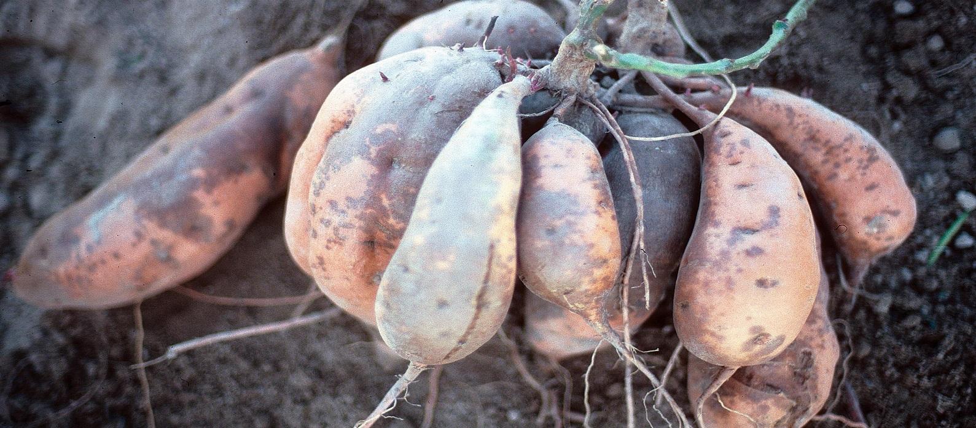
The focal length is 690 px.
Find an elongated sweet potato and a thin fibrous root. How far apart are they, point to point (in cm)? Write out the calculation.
Elongated sweet potato: pixel (182, 192), depth ≈ 30.0 cm
Thin fibrous root: pixel (240, 333), depth ≈ 30.1 cm
Difference across the image ≈ 6.6 cm
Depth difference = 30.1 − 30.0 = 0.1 cm
Total distance = √(difference across the image² + depth difference²) = √(6.6² + 0.1²) = 6.6 cm
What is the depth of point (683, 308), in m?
0.233
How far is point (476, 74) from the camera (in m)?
0.238
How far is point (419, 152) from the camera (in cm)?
22.8
